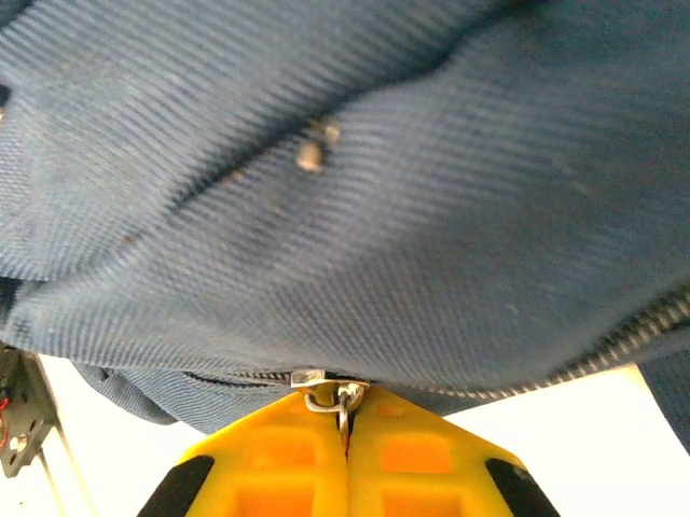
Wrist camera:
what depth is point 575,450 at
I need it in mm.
Approximately 157 mm.
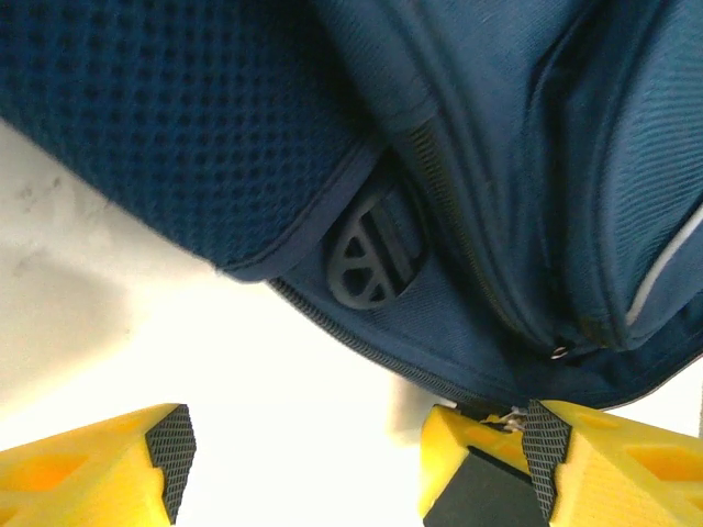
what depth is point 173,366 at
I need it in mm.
Approximately 116 mm.
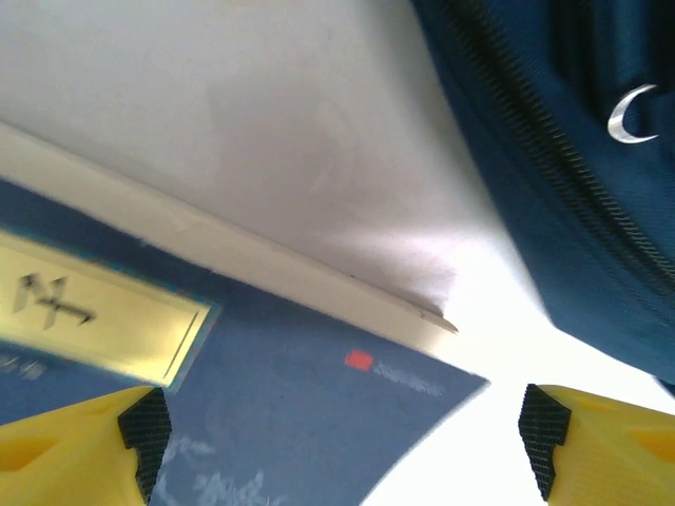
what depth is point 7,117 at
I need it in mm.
Approximately 106 mm.
